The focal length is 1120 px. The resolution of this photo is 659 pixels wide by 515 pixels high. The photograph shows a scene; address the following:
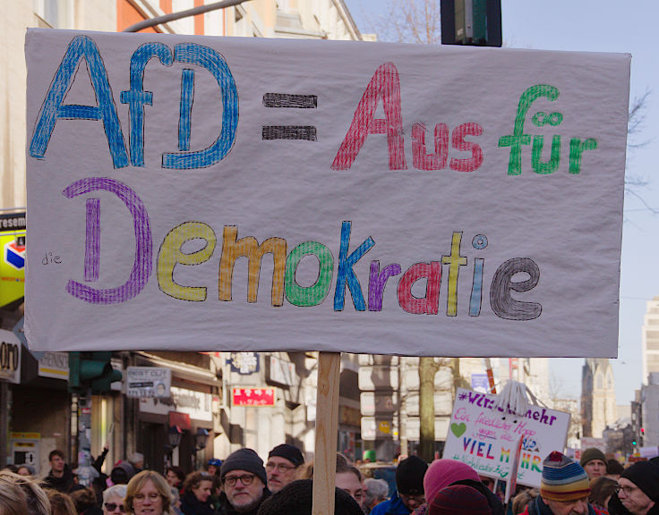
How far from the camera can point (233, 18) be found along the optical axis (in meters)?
34.3

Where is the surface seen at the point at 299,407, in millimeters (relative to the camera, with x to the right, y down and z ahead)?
(-1136, 5679, 42531)

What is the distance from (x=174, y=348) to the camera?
4012 mm

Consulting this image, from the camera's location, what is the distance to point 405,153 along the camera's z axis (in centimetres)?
418

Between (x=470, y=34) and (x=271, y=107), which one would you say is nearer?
(x=271, y=107)

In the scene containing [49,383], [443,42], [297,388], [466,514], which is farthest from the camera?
[297,388]

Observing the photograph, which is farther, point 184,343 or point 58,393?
point 58,393

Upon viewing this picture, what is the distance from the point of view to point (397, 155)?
164 inches

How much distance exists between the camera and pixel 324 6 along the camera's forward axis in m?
49.3

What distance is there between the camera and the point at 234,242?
4117mm

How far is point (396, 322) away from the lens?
4.07m

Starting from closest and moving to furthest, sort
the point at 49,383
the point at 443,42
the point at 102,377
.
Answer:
1. the point at 443,42
2. the point at 102,377
3. the point at 49,383

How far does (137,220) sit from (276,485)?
3.47 meters

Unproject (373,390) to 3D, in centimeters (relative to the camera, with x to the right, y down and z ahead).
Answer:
(115, 345, 2911)

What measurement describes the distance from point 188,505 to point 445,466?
6.20 m

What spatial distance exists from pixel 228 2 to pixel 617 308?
29.5 ft

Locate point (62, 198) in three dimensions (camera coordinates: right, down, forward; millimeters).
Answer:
(-976, -214, 4102)

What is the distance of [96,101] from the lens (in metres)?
4.16

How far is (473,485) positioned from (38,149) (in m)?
2.54

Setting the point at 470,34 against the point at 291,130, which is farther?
the point at 470,34

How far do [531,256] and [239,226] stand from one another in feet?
3.54

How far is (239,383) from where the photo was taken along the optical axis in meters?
35.5

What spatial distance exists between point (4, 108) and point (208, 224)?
15512 mm
